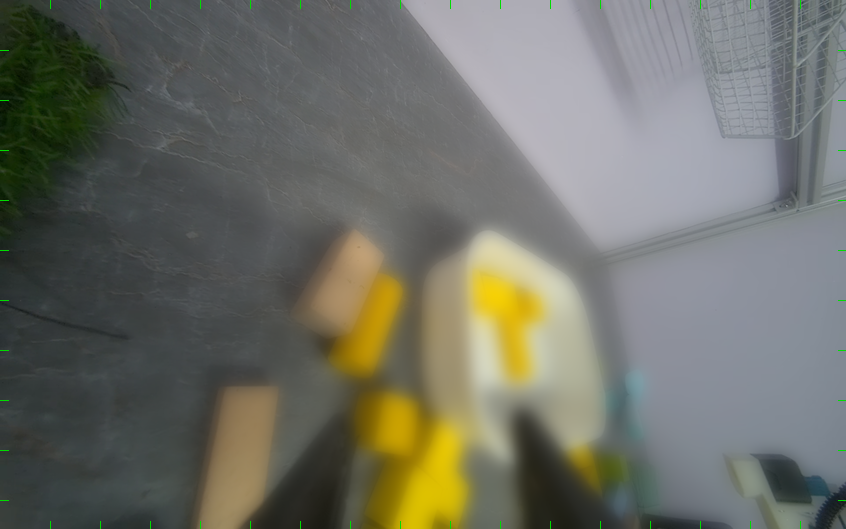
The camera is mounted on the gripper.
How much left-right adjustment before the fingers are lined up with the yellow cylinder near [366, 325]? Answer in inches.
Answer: left: 1.5 in
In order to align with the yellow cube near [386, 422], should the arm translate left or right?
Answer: left
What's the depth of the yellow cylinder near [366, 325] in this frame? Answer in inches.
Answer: approximately 7.4 in
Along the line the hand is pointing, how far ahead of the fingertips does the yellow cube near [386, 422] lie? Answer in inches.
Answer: approximately 2.1 in
